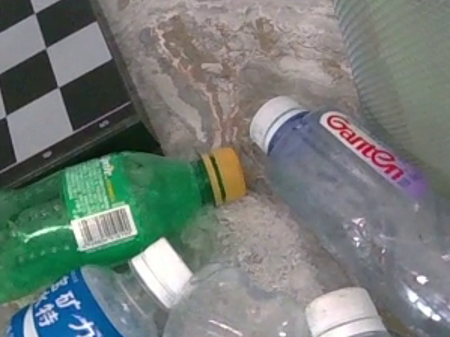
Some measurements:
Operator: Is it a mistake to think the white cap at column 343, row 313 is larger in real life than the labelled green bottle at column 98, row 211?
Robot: Yes
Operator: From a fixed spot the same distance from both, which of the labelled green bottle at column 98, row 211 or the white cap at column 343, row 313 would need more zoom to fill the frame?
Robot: The white cap
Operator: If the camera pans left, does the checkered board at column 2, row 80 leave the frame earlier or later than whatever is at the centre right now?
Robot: Later
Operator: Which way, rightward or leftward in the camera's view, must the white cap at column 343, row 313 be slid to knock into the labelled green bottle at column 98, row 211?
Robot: Leftward
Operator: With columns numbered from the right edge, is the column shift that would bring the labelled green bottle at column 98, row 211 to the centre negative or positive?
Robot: Negative
